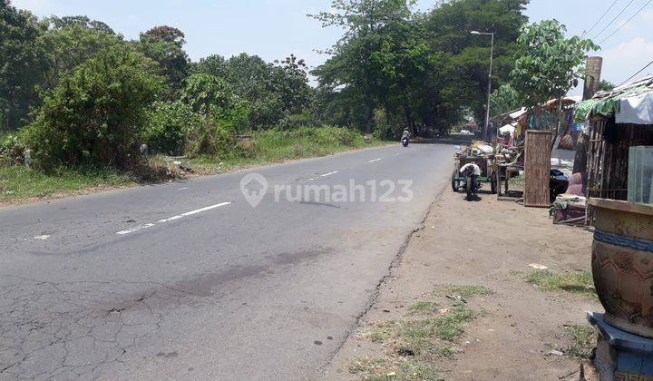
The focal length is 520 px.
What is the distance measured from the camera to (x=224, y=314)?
4.89 m

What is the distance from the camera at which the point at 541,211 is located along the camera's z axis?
39.4ft

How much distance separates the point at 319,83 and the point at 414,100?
449 inches

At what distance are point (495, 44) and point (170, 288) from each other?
52.1 metres

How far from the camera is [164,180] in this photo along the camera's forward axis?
631 inches

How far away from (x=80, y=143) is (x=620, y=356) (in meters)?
14.6

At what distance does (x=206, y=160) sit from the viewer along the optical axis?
2209 cm

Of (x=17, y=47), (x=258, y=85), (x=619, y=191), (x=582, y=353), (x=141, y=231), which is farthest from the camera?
(x=258, y=85)

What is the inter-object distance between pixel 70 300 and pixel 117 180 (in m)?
10.1

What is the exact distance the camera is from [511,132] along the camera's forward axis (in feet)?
109

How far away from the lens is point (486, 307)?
17.7 ft

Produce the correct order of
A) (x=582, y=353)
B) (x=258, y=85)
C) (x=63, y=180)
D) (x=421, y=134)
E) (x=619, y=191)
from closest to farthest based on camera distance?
(x=582, y=353) < (x=619, y=191) < (x=63, y=180) < (x=258, y=85) < (x=421, y=134)

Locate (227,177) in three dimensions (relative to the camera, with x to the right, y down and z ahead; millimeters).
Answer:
(-3302, -437, 17156)

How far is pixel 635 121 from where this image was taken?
23.6ft

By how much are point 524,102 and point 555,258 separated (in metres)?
7.76

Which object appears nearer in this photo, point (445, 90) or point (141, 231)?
point (141, 231)

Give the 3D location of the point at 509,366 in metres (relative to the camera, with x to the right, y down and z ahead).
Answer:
(1.43, 1.37, 4.04)

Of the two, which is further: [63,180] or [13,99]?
[13,99]

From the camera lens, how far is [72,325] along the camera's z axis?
14.5 feet

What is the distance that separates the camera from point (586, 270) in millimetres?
7016

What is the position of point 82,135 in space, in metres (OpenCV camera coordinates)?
(-6.92, -1.55, 14.62)

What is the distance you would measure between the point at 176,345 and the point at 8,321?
155 centimetres

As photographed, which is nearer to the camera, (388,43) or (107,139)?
(107,139)
